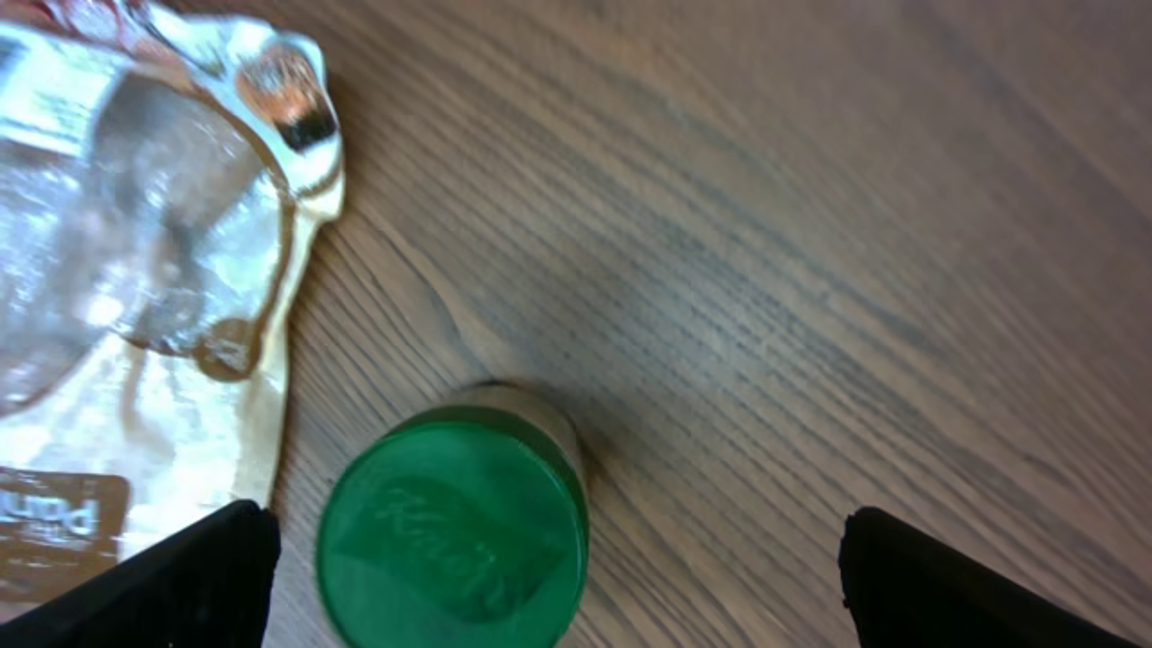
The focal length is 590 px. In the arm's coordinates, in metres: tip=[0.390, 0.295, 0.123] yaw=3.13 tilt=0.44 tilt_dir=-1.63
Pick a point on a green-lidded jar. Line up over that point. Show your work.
Green-lidded jar: pixel (454, 524)
Going straight down, the gripper lands at: (566, 464)
Gap right in the image ≈ -0.026 m
Gap up in the image ≈ -0.012 m
Image right, in the arm's axes = (cos(yaw), sin(yaw)) = (cos(3.13), sin(3.13)) = (-1.000, 0.012)
Image up, in the arm's axes = (-sin(yaw), cos(yaw)) = (-0.012, -1.000)
Move = gap right * image right + gap up * image up = -0.026 * (-1.000, 0.012) + (-0.012) * (-0.012, -1.000) = (0.026, 0.012) m
New position = tip + move = (0.390, 0.295) + (0.026, 0.012) = (0.416, 0.307) m
Distance to move = sqrt(0.026^2 + 0.012^2) = 0.029 m
Lined up before moving (within 0.02 m)? 0.029 >= 0.02, so no
